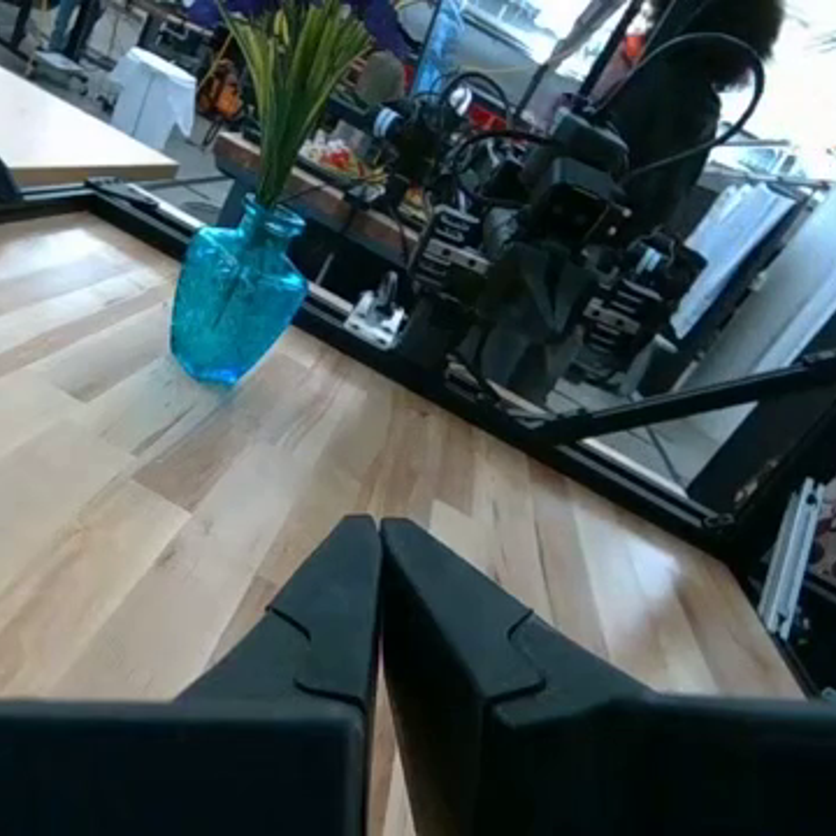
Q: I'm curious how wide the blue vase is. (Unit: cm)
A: The estimated width of the blue vase is 8.0 cm.
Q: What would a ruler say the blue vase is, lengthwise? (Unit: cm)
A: At its longest, the blue vase measures roughly 12.5 cm.
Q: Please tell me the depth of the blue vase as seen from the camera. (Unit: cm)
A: The photo places the blue vase at a depth of 49.7 cm.
